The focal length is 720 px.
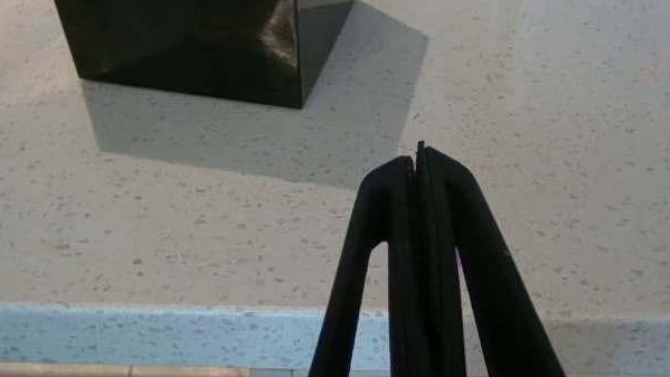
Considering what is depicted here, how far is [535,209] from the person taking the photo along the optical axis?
1.054ft

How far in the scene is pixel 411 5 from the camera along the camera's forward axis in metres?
0.46

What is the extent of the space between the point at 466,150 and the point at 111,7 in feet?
0.62

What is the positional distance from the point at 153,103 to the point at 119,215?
83mm

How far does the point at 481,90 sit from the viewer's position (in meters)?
0.39

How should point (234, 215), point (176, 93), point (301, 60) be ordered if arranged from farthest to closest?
point (176, 93), point (301, 60), point (234, 215)

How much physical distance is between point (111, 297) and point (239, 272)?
0.170 feet

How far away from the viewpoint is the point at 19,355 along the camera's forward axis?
30.6cm

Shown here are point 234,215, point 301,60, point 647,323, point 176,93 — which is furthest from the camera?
point 176,93

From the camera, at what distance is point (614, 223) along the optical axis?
1.033ft

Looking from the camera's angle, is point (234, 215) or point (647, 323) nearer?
point (647, 323)

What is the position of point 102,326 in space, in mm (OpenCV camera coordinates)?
(-94, 56, 293)

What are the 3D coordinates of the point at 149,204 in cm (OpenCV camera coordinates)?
(-8.4, 0.7, 33.0)

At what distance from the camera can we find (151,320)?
28.9 centimetres

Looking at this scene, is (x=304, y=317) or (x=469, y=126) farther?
(x=469, y=126)

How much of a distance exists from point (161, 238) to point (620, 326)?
0.19 m

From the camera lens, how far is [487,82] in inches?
15.51

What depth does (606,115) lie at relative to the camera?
1.220 ft

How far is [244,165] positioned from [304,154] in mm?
29

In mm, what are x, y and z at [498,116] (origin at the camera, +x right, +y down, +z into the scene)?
(85, -37, 371)

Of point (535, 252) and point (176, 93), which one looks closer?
point (535, 252)

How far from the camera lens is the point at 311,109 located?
1.241 ft

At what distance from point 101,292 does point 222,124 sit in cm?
11.4
